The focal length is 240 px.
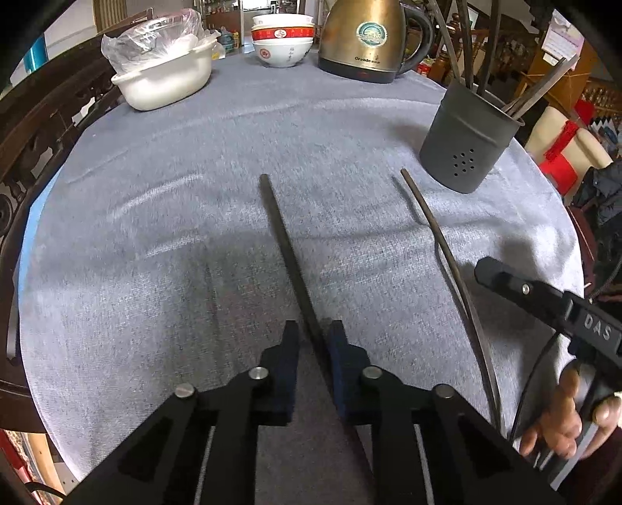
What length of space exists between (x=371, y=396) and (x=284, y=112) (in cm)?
28.5

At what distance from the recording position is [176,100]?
0.254 meters

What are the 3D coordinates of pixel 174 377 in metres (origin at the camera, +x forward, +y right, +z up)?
(0.110, -0.078, -0.063)

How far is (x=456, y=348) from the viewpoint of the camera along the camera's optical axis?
129 mm

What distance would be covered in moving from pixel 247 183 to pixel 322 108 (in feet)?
0.524

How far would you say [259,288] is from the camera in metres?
0.138

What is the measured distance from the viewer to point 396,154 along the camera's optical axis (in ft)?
0.697

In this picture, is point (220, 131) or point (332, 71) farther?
point (332, 71)

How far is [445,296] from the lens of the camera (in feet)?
0.476

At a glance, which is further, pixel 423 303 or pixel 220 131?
pixel 220 131

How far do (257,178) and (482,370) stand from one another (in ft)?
0.733

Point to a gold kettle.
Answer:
(366, 39)

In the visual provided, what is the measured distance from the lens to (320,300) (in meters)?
0.138

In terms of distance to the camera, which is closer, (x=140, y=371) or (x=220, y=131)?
(x=140, y=371)

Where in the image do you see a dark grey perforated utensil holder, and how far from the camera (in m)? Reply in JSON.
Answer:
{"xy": [467, 144], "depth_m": 0.151}

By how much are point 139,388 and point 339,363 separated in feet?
0.395

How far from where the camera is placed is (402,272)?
0.150 meters

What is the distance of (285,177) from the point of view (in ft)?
0.599

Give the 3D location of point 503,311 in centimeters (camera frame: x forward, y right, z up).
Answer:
(14.3, 15.6, -3.6)

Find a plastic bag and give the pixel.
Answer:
(154,44)
